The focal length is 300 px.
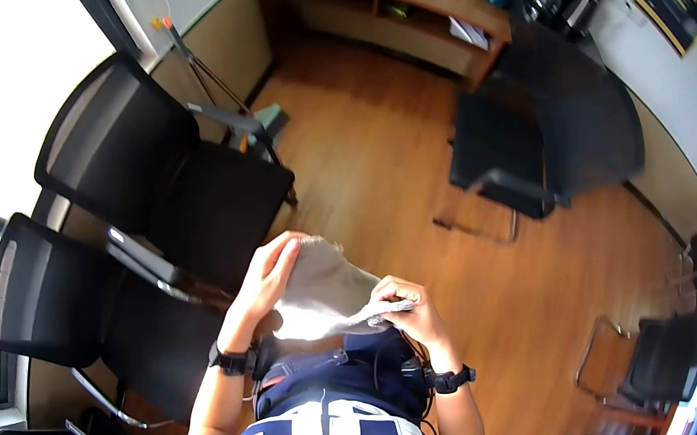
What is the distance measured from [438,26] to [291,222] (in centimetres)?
120.5

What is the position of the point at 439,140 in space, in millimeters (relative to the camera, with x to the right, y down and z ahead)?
(515, -435, 1576)

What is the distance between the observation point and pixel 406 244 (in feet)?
4.62

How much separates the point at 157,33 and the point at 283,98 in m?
0.93

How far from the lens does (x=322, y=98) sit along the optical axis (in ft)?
5.34

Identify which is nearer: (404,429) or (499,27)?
(404,429)

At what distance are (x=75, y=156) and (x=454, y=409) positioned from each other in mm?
1173

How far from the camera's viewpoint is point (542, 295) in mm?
1311

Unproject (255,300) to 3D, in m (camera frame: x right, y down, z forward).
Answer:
(-0.108, 0.097, 0.324)

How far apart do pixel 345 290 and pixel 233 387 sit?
20.8cm

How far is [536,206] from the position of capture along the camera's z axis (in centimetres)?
103.8

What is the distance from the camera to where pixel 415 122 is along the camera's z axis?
158.6 centimetres

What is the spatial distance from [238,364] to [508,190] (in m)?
0.97

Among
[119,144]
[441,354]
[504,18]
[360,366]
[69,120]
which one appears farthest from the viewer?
[504,18]

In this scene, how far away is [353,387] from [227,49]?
1.42 m

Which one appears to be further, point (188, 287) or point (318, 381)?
point (188, 287)

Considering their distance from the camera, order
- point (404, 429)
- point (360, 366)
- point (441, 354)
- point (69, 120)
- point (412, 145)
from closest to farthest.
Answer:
point (404, 429) < point (441, 354) < point (360, 366) < point (69, 120) < point (412, 145)

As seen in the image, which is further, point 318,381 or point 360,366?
point 360,366

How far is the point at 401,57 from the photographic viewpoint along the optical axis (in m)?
1.70

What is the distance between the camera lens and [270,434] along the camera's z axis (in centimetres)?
21.7

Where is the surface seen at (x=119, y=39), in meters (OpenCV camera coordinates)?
(-0.733, -0.609, 0.617)

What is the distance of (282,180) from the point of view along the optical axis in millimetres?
1030

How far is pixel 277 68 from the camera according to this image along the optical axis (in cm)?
165.1
